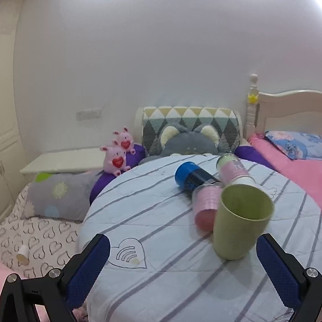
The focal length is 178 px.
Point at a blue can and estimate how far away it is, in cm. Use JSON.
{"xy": [192, 176], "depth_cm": 37.5}
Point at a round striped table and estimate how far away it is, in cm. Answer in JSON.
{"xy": [163, 282], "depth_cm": 21.9}
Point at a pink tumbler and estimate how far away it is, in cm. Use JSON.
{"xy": [205, 206], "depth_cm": 29.5}
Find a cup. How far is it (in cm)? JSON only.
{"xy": [239, 224], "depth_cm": 20.3}
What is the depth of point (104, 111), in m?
1.23
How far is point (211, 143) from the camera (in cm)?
105.4
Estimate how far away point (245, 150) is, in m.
1.06
